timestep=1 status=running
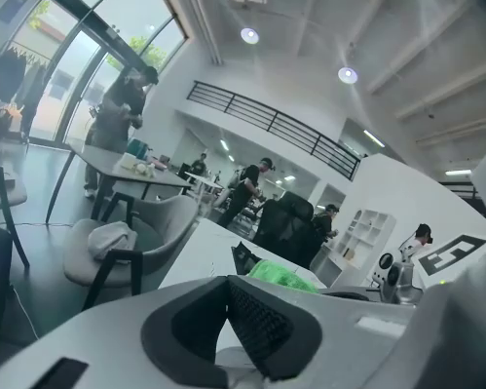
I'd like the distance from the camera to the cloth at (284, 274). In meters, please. Approx. 0.13 metres
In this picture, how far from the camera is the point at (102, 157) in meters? Approx. 0.73 metres
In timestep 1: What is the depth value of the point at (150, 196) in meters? Approx. 2.59 metres
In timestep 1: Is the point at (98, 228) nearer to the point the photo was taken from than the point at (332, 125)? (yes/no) Yes
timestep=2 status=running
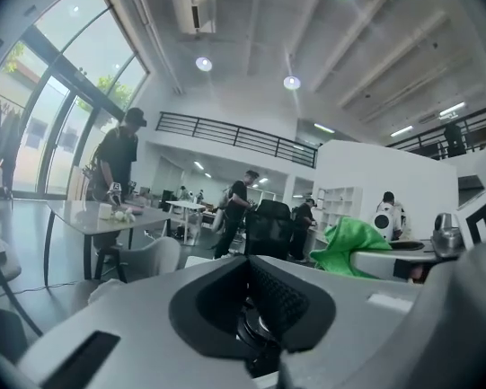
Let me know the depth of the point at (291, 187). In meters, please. Approx. 4.32 metres
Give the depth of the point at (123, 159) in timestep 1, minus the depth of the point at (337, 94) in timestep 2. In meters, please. -3.15 metres
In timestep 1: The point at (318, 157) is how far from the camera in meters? Approx. 4.08 metres
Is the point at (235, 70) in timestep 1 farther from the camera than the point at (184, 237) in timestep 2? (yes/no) Yes
